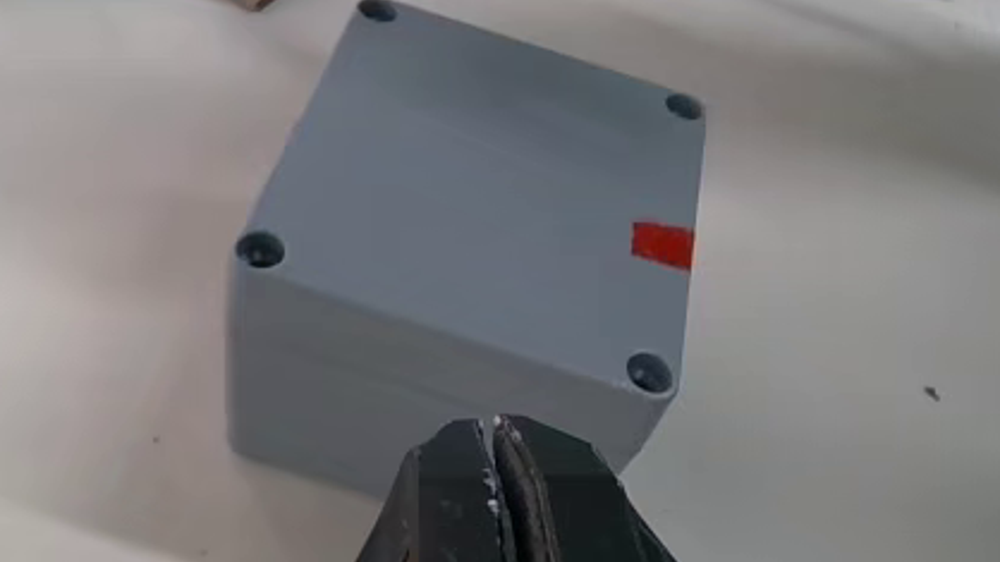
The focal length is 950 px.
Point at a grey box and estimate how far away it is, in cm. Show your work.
Pixel: (460, 249)
Endpoints: (255, 209), (682, 335)
Size in pixels = sqrt((682 - 255)^2 + (335 - 209)^2) = 445 px
Real size ≈ 7.1 cm
Depth = focal length * real size / size in pixels = 950 * 7.1 / 445 = 15.2 cm
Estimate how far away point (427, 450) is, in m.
0.08
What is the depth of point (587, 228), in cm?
16.0
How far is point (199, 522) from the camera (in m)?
0.18
